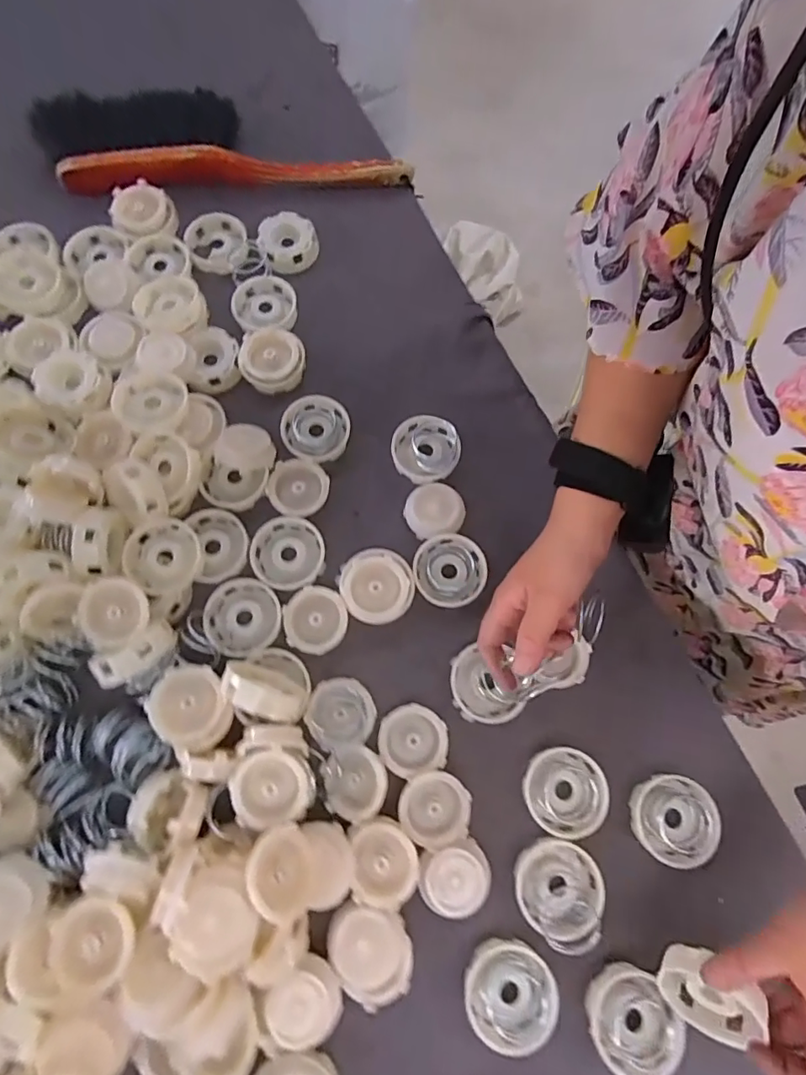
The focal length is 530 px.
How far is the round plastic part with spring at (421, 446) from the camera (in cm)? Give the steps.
Edges: (390, 450), (461, 450)
Physical size ≈ 6.5 cm
Apparent size = 461 - 390 = 71 px
Depth = focal length · physical size / apparent size = 530 · 6.5 / 71 = 48.5 cm
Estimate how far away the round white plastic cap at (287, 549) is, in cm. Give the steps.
Edges: (249, 554), (325, 554)
Physical size ≈ 6.6 cm
Apparent size = 325 - 249 = 76 px
Depth = focal length · physical size / apparent size = 530 · 6.6 / 76 = 46.0 cm
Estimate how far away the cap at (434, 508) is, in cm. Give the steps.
Edges: (402, 514), (466, 514)
Physical size ≈ 5.7 cm
Apparent size = 466 - 402 = 64 px
Depth = focal length · physical size / apparent size = 530 · 5.7 / 64 = 47.2 cm
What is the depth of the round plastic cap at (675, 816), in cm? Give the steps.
Edges: (676, 774), (676, 870)
Physical size ≈ 7.3 cm
Apparent size = 870 - 774 = 96 px
Depth = focal length · physical size / apparent size = 530 · 7.3 / 96 = 40.3 cm
